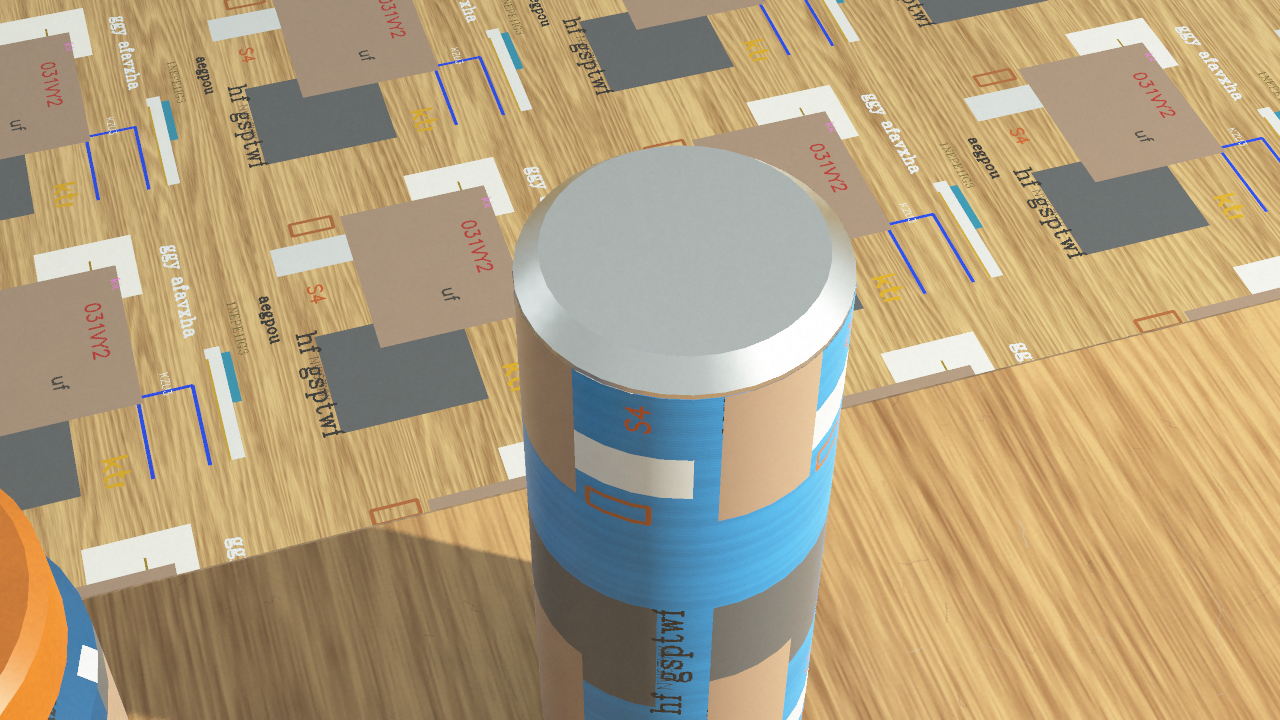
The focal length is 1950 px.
nearer of the can at pixel <679, 431> and the spot at pixel <96, 605> - The can at pixel <679, 431>.
camera range to the spot at pixel <704, 11> - 64.3 inches.
dist the can at pixel <679, 431> to the spot at pixel <681, 296> - 0.8 inches.
closer to camera (the spot at pixel <892, 162> vs the spot at pixel <2, 665>) - The spot at pixel <2, 665>.
the spot at pixel <714, 101> depth estimate - 61.4 inches.
the spot at pixel <704, 11> → the spot at pixel <892, 162> length - 9.2 inches.
the spot at pixel <797, 423> camera distance - 11.7 inches.
